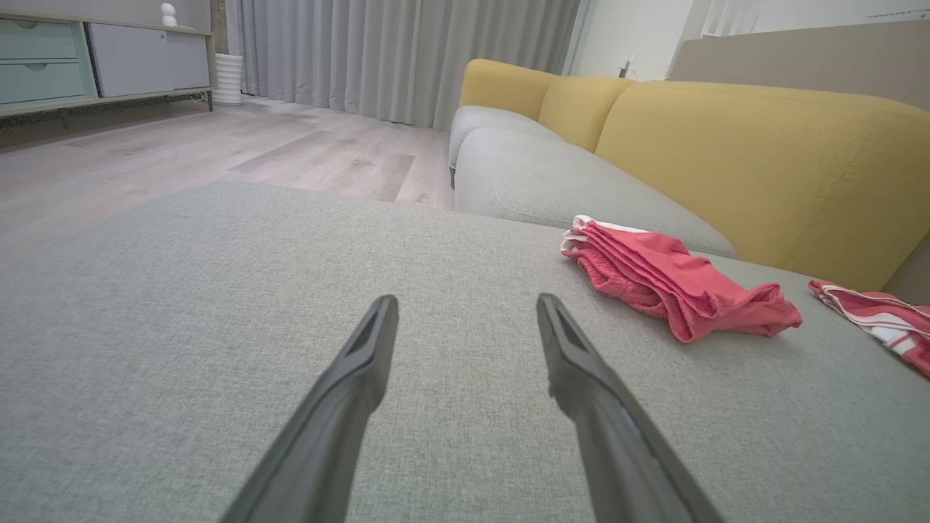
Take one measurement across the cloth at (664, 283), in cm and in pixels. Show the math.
True span ≈ 20.9 cm
Opposite edges: (563, 237), (776, 334)
Span in pixels = sqrt((776 - 563)^2 + (334 - 237)^2) = 234 px
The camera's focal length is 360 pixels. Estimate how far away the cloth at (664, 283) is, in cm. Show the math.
Depth = focal length * true span / span in pixels = 360 * 20.9 / 234 = 32.2 cm
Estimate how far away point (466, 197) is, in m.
1.01
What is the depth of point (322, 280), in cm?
27.5
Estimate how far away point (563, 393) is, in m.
0.08
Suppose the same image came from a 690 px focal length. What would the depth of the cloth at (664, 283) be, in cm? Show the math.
Depth = focal length * true span / span in pixels = 690 * 20.9 / 234 = 61.6 cm
